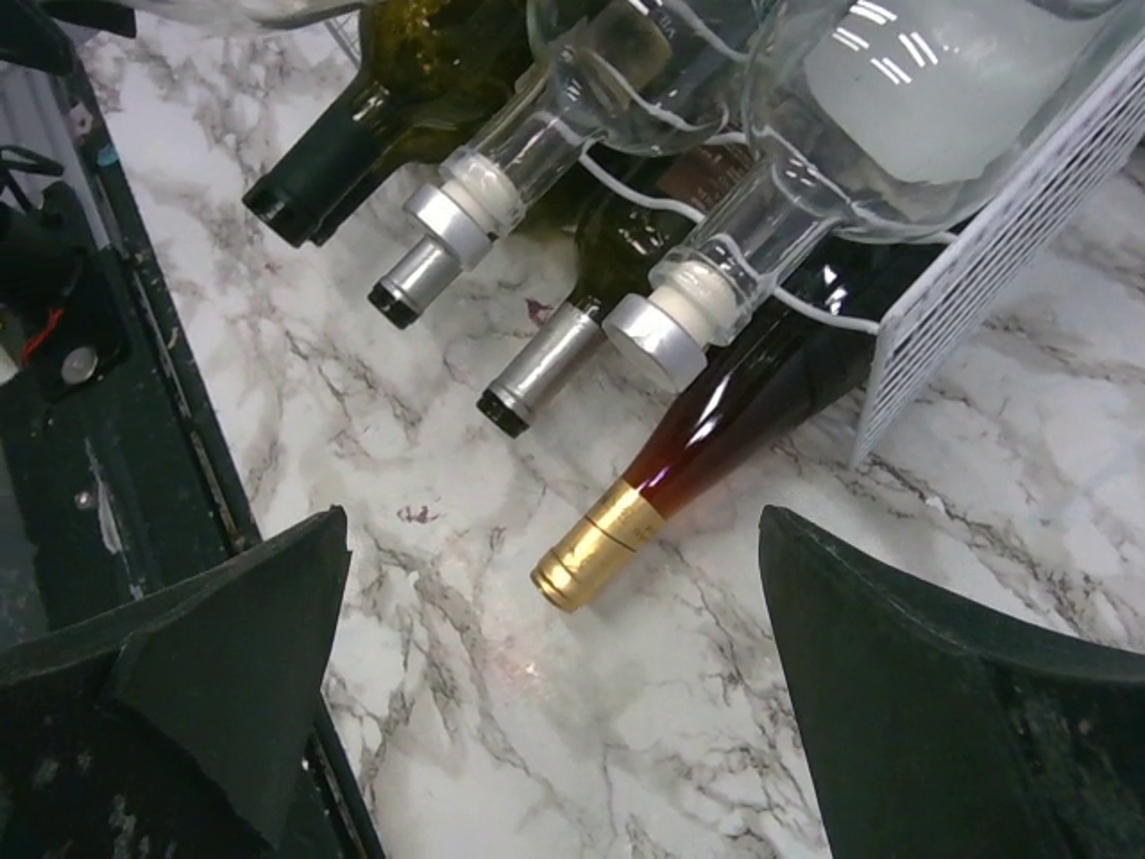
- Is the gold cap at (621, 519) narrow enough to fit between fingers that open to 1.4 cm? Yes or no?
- No.
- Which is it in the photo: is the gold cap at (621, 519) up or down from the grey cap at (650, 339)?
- Down.
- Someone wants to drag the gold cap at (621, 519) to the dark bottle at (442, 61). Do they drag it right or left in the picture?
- Left.
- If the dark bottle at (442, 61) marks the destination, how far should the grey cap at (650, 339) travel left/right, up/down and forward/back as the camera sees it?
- Left 8 cm; up 12 cm; forward 8 cm.
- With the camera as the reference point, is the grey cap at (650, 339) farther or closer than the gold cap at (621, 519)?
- Closer.
